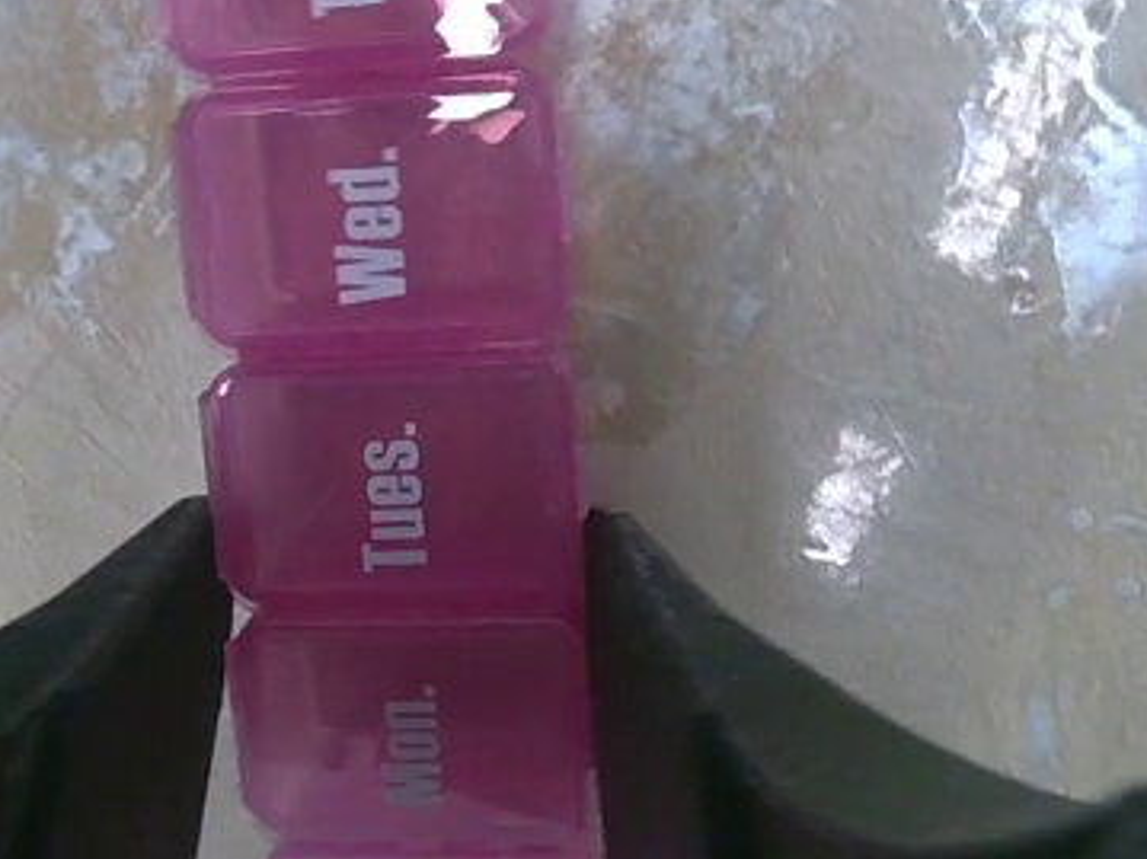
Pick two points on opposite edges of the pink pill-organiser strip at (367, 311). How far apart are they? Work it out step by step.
Physical size ~ 3.8 cm
Endpoints: (200, 321), (567, 300)
Size in pixels = sqrt((567 - 200)**2 + (321 - 300)**2) = 368 px
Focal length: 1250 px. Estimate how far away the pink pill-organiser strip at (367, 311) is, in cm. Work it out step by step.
Distance = focal length * physical size / size in pixels = 1250 * 3.8 / 368 = 12.9 cm
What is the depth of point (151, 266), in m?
0.15
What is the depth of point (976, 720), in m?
0.15
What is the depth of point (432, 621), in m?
0.13
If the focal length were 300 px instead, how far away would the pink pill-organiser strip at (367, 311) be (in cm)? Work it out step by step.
Distance = focal length * physical size / size in pixels = 300 * 3.8 / 368 = 3.1 cm
